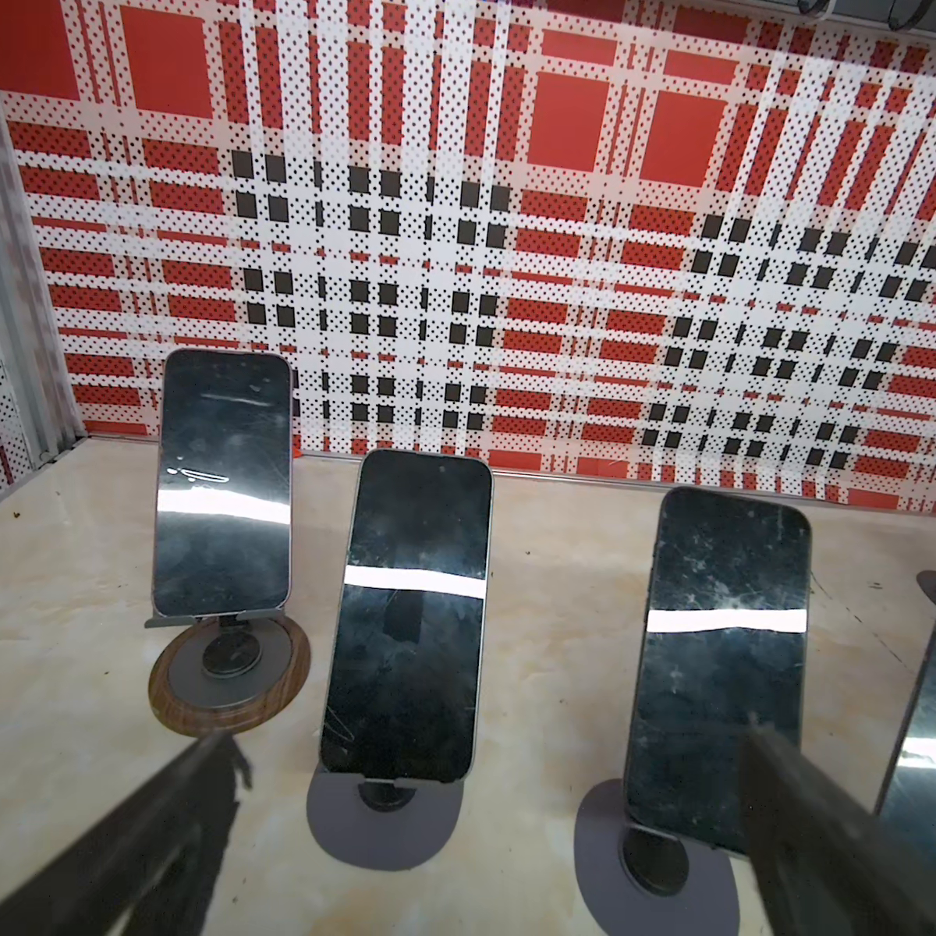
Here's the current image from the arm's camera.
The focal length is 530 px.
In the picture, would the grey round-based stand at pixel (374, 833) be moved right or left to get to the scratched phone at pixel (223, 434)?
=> left
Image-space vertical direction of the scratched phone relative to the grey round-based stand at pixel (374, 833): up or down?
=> up
